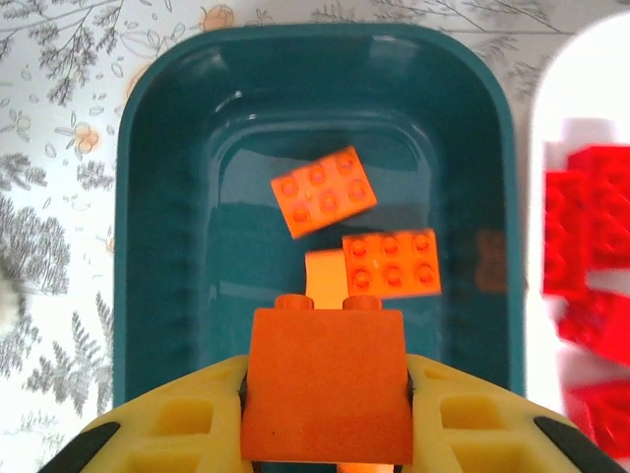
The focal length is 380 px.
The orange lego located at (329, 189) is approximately 3.2 cm in width.
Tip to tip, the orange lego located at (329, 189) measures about 4.7 cm.
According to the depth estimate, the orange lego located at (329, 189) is 19.8 cm from the camera.
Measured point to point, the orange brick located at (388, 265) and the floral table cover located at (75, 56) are 22.5 cm apart.
